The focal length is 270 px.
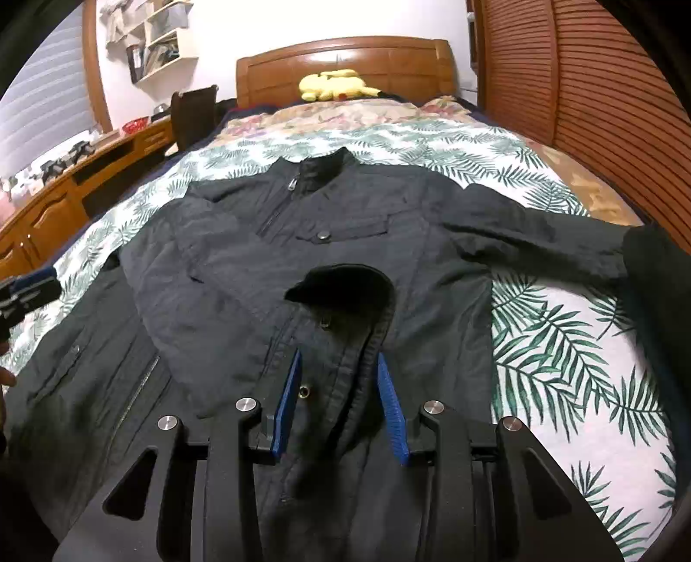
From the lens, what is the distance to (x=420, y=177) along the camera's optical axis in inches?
14.31

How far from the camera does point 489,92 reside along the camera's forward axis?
3.337 feet

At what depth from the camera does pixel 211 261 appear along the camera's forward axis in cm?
28.2

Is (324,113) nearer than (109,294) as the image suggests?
No

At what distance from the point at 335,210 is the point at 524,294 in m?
0.254

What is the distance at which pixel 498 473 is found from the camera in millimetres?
51

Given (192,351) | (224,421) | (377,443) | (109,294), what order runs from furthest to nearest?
(109,294) > (192,351) > (377,443) > (224,421)

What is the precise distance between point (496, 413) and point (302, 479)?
128 mm

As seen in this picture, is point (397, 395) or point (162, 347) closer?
point (397, 395)

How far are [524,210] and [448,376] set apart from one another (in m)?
0.247

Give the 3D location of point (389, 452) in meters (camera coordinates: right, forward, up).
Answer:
(0.024, 0.119, -0.090)

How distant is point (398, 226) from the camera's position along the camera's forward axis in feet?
0.961

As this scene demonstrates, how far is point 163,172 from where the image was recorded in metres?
0.814

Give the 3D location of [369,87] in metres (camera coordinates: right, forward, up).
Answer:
(0.158, 1.351, 1.213)

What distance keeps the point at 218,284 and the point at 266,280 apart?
1.95 inches

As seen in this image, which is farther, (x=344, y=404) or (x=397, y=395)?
(x=344, y=404)

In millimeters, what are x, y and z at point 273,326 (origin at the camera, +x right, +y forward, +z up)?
(-50, 183, -32)

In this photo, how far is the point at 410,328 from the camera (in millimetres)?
184

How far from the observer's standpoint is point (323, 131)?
85.6 centimetres

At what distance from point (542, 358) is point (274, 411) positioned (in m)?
0.203

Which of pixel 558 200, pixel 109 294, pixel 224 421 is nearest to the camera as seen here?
pixel 224 421

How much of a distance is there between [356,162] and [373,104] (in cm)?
100.8

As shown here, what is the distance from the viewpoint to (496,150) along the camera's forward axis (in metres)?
0.448
